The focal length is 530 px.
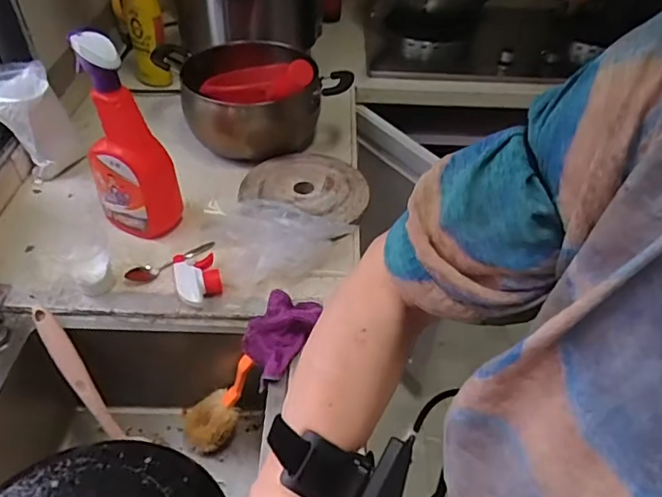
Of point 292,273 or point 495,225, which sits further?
point 292,273

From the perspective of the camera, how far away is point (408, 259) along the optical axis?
1.070 feet

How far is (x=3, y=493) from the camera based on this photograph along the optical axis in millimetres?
491

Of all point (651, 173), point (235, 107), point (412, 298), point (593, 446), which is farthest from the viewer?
point (235, 107)

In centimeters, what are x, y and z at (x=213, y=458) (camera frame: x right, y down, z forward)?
(-16.4, 29.1, 74.4)

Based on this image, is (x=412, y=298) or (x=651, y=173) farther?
(x=412, y=298)

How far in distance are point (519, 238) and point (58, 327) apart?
612 mm

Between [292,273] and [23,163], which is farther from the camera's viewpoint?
[23,163]

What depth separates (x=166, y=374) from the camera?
748 millimetres

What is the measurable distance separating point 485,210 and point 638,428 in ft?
0.409

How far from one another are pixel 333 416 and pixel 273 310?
350 millimetres

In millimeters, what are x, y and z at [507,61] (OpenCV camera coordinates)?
(437, -462, 1309)

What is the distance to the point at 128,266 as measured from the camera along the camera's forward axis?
762 millimetres

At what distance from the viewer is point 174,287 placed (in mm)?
729

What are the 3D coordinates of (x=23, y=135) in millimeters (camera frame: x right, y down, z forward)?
(-501, -183, 861)

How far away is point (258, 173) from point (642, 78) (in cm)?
74.1

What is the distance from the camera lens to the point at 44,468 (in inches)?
20.20

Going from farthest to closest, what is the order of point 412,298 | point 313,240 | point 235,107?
point 235,107
point 313,240
point 412,298

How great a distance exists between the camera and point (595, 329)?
24.4 centimetres

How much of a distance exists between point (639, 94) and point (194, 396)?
0.702 metres

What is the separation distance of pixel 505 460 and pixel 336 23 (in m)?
1.508

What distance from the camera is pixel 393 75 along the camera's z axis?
128.9cm

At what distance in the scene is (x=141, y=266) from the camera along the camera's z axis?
770 millimetres
